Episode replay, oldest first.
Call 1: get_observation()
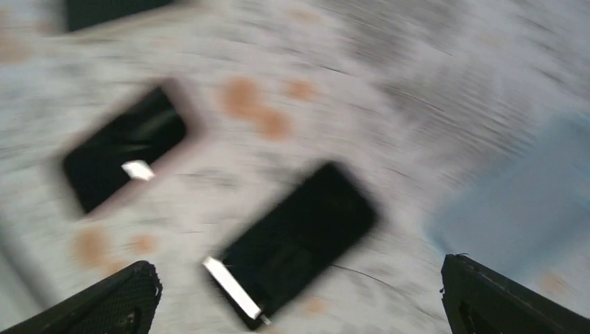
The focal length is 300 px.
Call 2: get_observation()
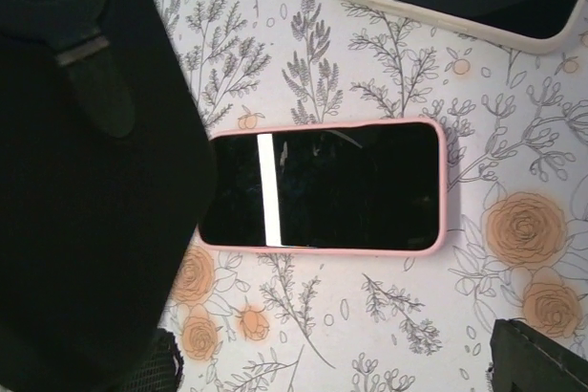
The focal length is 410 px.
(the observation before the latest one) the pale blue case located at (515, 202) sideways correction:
16.8 centimetres right
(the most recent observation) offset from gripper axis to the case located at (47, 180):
4.1 centimetres left / 5.0 centimetres up
